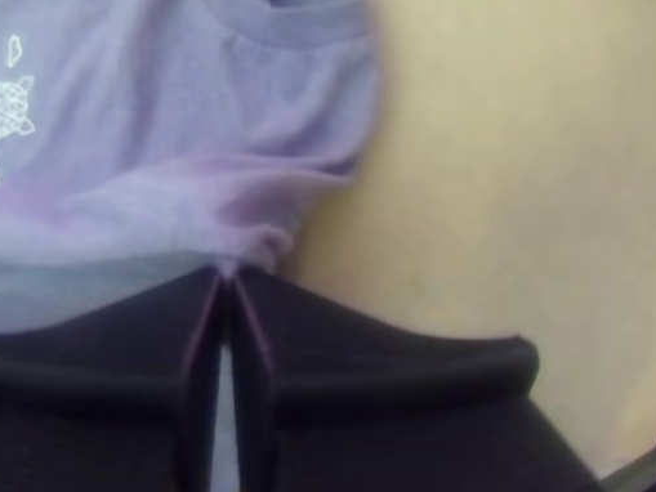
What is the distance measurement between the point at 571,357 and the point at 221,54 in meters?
0.192

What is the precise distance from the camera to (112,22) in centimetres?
14.7

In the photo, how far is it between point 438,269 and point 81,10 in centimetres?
18.9

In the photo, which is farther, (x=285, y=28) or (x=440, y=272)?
(x=440, y=272)

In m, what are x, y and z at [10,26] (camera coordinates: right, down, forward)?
(-0.155, -0.105, 0.158)

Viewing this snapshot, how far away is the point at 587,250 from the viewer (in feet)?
0.531

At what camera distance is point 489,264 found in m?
0.166

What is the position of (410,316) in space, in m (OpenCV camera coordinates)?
(0.033, 0.028, 0.171)

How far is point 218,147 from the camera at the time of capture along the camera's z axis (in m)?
0.150

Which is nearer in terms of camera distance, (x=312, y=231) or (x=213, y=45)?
(x=213, y=45)

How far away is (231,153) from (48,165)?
0.313 ft

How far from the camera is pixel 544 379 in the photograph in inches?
6.80

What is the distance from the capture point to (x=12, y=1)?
154mm

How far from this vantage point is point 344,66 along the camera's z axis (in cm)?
14.6

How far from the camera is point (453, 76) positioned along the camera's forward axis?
15.4cm

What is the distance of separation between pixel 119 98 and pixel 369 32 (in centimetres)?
10.0

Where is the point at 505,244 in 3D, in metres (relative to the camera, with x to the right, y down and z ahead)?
(0.070, 0.002, 0.164)

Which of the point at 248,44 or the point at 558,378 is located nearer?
the point at 248,44

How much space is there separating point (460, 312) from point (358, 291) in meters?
0.042

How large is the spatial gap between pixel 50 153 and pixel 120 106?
0.050 metres

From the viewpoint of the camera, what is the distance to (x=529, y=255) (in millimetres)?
164
